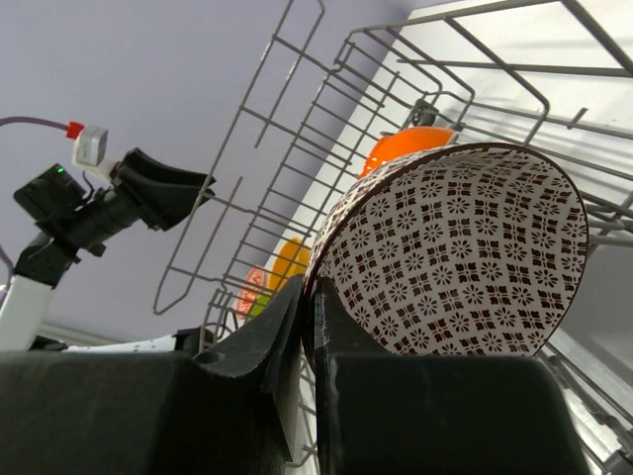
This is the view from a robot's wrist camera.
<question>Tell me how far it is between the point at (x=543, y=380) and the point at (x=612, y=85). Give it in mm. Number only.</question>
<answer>374</answer>
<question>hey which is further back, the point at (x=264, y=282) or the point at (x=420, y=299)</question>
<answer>point at (x=264, y=282)</answer>
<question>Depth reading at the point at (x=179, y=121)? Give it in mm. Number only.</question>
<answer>818</answer>
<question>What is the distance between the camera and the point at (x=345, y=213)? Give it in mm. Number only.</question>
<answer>129</answer>
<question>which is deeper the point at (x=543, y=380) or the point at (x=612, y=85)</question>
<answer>point at (x=612, y=85)</answer>
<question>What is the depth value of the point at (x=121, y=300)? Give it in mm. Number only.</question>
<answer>955</answer>
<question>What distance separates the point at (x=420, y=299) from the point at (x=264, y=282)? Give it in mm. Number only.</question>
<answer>585</answer>
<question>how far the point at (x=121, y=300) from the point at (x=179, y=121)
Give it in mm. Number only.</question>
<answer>468</answer>
